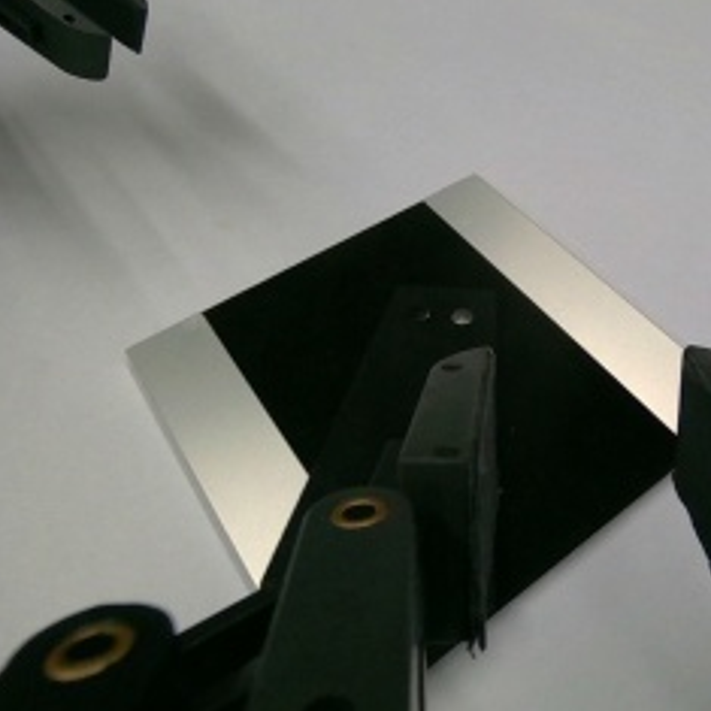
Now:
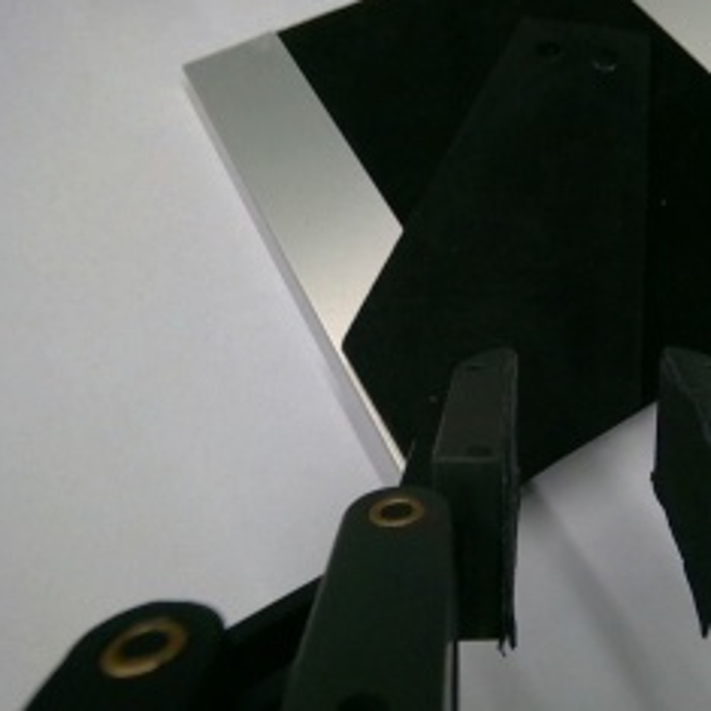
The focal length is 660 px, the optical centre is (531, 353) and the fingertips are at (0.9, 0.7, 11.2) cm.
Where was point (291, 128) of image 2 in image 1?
[216, 394]
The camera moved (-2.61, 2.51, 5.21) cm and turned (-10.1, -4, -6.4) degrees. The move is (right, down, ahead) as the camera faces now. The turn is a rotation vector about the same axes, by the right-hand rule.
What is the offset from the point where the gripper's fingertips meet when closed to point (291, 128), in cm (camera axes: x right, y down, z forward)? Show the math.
Same point in image 1: (216, 394)
Lens distortion: small
Without the rotation = (216, 394) rotated by (10.1, 4, 6.4) degrees = (272, 246)
Disparity in y = 246 − 128 = 118 px
Pixels from centre = 246 − 353 = -107 px
Depth = (focal length × move down − pixels from centre × move ahead) / disparity = (660 × 2.51 − (-107) × 5.21) / 118 = (1656.6 − (-557.47)) / 118 = 2214.07 / 118 = 18.8 cm
Right of the camera = (x − centre x) × depth / focal length = (291 − 531) × 18.8 / 660 = -6.8 cm
Down from the camera = (y − centre y) × depth / focal length = (128 − 353) × 18.8 / 660 = -6.4 cm
Offset = (right, down, depth) − fingertips = (-6.8, -6.4, 18.8) − (0.9, 0.7, 11.2) = (-7.7, -7.1, 7.6) cm
If I closed now, would that point be between the fingertips? no
